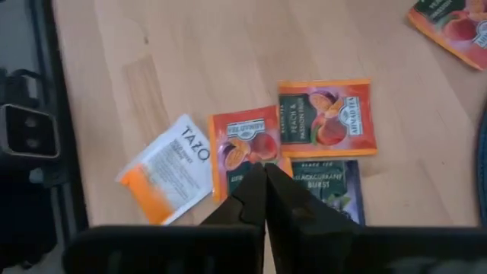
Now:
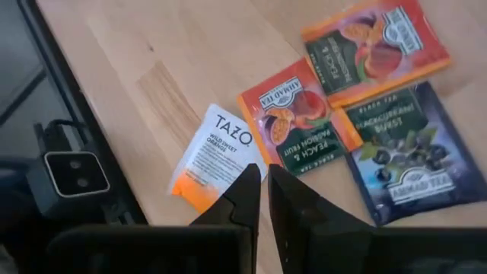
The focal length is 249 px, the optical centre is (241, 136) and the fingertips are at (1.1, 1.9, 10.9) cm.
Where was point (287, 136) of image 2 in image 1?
[238, 165]
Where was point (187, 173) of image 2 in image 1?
[141, 167]
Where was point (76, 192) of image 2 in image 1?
[22, 151]
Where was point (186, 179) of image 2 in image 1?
[138, 173]
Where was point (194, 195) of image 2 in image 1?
[140, 189]
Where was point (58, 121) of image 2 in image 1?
[25, 71]
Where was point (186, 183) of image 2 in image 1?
[136, 176]
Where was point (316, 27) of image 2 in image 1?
[293, 86]
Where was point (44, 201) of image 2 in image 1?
out of view
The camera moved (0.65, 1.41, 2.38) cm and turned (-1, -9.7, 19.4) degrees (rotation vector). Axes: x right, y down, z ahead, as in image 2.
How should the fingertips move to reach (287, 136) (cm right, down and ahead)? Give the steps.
Match in image 1: (238, 165)
Lens distortion: small
Without the rotation = (238, 165) rotated by (1, 9.7, -19.4) degrees = (289, 153)
Shift in y = 153 − 136 = 17 px
Pixels from centre = 153 − 136 = 17 px
Depth = (focal length × move down − pixels from centre × move ahead) ÷ shift = (249 × 1.41 − 17 × 2.38) ÷ 17 = (351.09 − 40.46) ÷ 17 = 310.63 ÷ 17 = 18.3 cm
Right of the camera = (x − centre x) × depth ÷ focal length = (287 − 241) × 18.3 ÷ 249 = 3.4 cm
Down from the camera = (y − centre y) × depth ÷ focal length = (136 − 136) × 18.3 ÷ 249 = 0.0 cm
From the fingertips = (right, down, depth) − fingertips = (3.4, 0.0, 18.3) − (1.1, 1.9, 10.9) = (2.3, -1.9, 7.4) cm
Is that point where the fingertips would close? no
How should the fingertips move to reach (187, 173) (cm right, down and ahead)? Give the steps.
Match in image 1: (141, 167)
Lens distortion: small
Without the rotation = (141, 167) rotated by (1, 9.7, -19.4) degrees = (201, 184)
Shift in x = 201 − 187 = 14 px
Pixels from centre = 201 − 241 = -40 px
Depth = (focal length × move right − pixels from centre × move ahead) ÷ shift = (249 × 0.65 − (-40) × 2.38) ÷ 14 = (161.85 − (-95.2)) ÷ 14 = 257.05 ÷ 14 = 18.4 cm
Right of the camera = (x − centre x) × depth ÷ focal length = (187 − 241) × 18.4 ÷ 249 = -4.0 cm
Down from the camera = (y − centre y) × depth ÷ focal length = (173 − 136) × 18.4 ÷ 249 = 2.7 cm
From the fingertips = (right, down, depth) − fingertips = (-4.0, 2.7, 18.4) − (1.1, 1.9, 10.9) = (-5.1, 0.8, 7.5) cm
Is that point where the fingertips would close? no
